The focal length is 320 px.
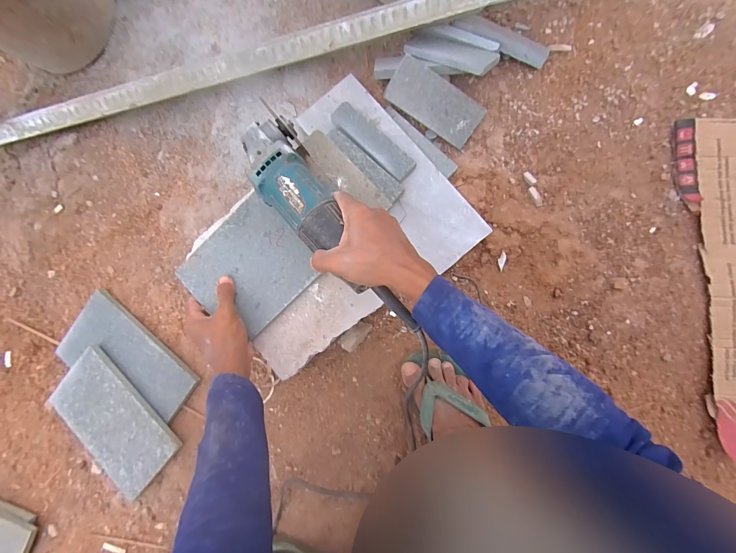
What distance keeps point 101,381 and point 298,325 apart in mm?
392

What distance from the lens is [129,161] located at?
1.916 ft

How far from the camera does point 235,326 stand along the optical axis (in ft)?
1.374

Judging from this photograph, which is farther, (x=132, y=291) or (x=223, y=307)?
(x=132, y=291)

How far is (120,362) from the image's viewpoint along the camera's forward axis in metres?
0.564

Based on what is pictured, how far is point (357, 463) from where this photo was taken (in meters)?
0.509

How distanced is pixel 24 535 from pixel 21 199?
2.040ft

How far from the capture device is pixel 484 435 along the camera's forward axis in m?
0.432

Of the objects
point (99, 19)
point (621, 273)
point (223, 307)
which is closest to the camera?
point (223, 307)

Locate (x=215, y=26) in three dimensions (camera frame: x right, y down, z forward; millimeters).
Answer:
(-271, -442, 562)

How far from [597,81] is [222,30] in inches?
24.90

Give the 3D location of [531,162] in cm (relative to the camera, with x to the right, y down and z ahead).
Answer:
(26.1, -18.2, 50.6)

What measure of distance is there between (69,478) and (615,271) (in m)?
1.007

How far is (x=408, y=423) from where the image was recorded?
1.662ft

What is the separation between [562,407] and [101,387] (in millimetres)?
693

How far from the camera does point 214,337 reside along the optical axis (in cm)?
40.9

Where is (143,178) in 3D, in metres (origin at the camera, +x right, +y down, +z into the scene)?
(-0.413, -0.180, 0.583)

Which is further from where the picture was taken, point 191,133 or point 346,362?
point 191,133

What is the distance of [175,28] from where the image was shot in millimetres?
577

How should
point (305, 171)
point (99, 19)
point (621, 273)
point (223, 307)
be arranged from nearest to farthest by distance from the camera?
point (305, 171)
point (223, 307)
point (621, 273)
point (99, 19)

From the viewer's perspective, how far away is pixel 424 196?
19.28 inches

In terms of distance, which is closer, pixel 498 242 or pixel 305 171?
pixel 305 171

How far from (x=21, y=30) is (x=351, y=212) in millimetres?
651
